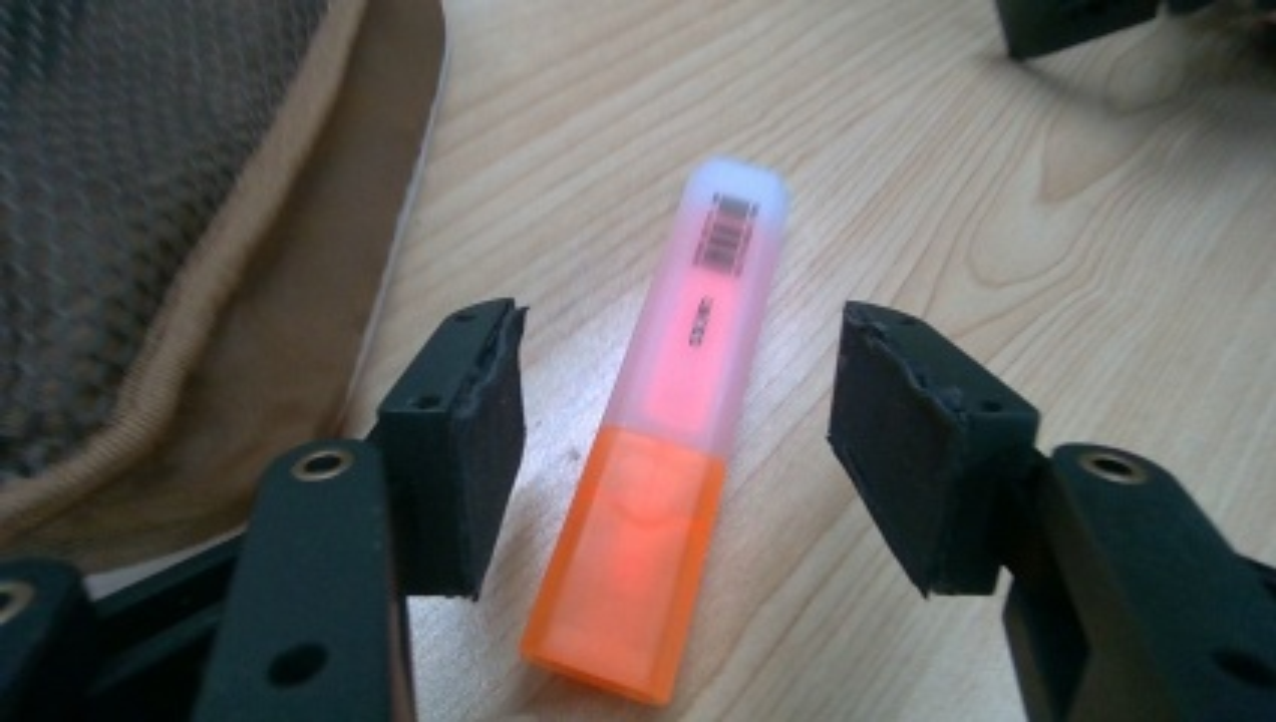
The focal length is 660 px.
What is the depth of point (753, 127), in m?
0.190
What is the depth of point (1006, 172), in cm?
18.9
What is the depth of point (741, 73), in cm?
20.3
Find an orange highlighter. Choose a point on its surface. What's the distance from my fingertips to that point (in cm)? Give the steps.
Where the fingertips would meet: at (667, 333), depth: about 10.8 cm
Orange highlighter: at (603, 636), depth: about 10.0 cm
Forward = object depth - fingertip depth = 10.0 - 10.8 = -0.8 cm
Right of the fingertips: about -1.0 cm
Down from the fingertips: about 4.7 cm
Straight-line distance = sqrt(forward^2 + right^2 + down^2) = sqrt((-0.8)^2 + (-1.0)^2 + 4.7^2) = 4.9 cm
